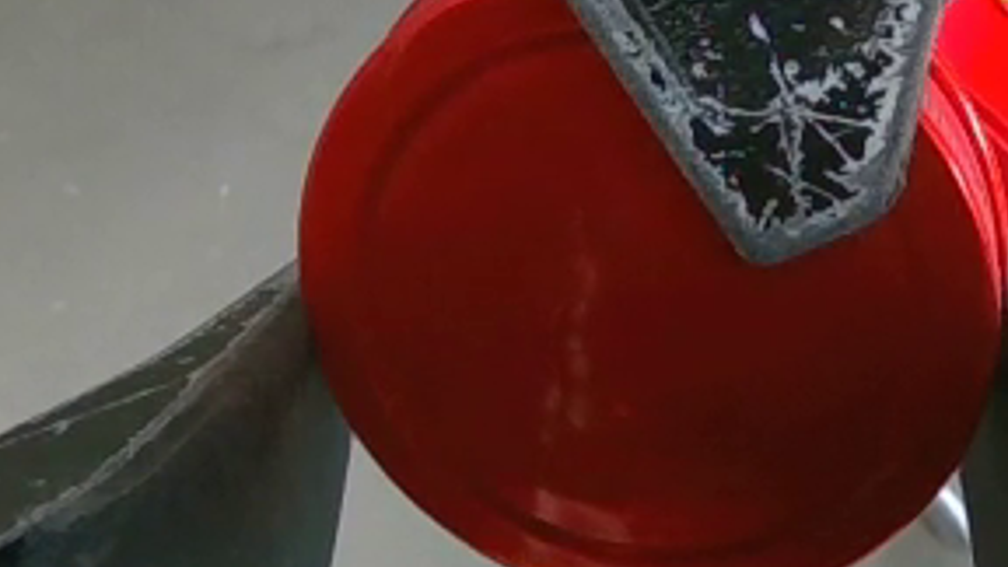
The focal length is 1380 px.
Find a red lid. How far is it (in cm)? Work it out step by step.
Position in the image: (642, 414)
Edges: (302, 217), (986, 395)
Apparent size = √((986 - 302)² + (395 - 217)²) = 707 px
Physical size ≈ 6.1 cm
Distance from the camera = focal length · physical size / apparent size = 1380 · 6.1 / 707 = 11.9 cm
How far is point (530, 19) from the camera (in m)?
0.113
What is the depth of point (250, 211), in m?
0.334
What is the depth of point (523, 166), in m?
0.117
